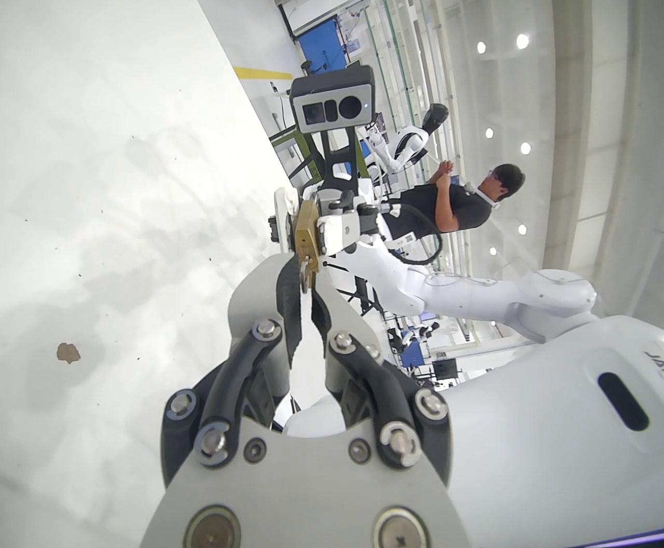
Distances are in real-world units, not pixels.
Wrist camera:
Point (444,411) and point (179,424) sit about 7.6 cm from each other.
Judging by eye, point (444,411) is 7.1 cm from the camera.
Taking depth into account, point (134,297) and point (414,7) are 663.7 cm apart.
The estimated depth of point (414,7) from the camera is 414.7 cm.
Between point (179,424) and point (509,76), the one that comes first in depth is point (179,424).
Relative to the camera, point (207,422) sits at a depth of 6.2 cm.
From the viewpoint of this photo, point (134,297) is 19.8 cm away.
The estimated distance from point (381,399) to point (509,76) is 611.2 cm.
